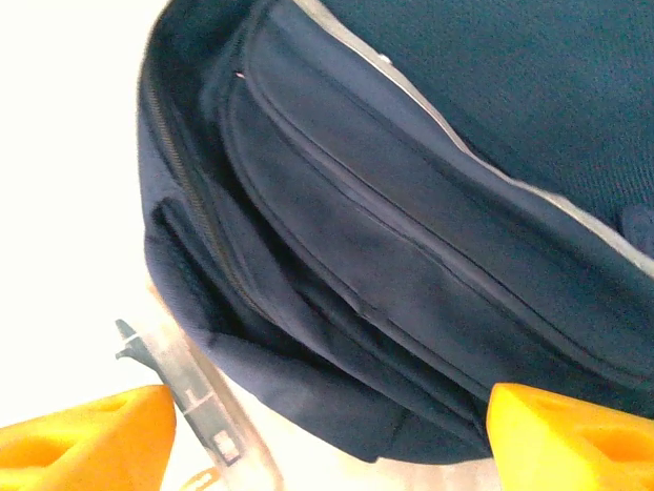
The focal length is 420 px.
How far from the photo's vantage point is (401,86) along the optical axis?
16.9cm

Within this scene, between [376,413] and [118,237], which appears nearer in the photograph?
[376,413]

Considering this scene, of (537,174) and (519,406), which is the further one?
(537,174)

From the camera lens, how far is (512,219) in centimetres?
16.4

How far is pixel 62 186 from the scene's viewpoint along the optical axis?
0.221 metres

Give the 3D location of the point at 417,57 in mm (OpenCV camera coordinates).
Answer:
(40, -82, 180)

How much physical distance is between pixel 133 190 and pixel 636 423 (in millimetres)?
232

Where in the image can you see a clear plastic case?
(199, 404)

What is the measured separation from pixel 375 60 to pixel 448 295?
0.103 meters

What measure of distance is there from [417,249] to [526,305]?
48 mm

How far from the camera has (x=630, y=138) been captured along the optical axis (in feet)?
0.560

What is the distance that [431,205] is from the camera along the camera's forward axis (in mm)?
166

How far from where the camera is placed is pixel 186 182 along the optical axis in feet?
0.563

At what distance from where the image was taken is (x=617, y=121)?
17.3cm

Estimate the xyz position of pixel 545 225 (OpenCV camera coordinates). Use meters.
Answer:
(0.085, -0.008, 0.160)

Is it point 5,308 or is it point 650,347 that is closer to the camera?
point 650,347

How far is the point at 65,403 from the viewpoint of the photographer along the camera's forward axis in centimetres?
20.4

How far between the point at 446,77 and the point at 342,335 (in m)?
0.119
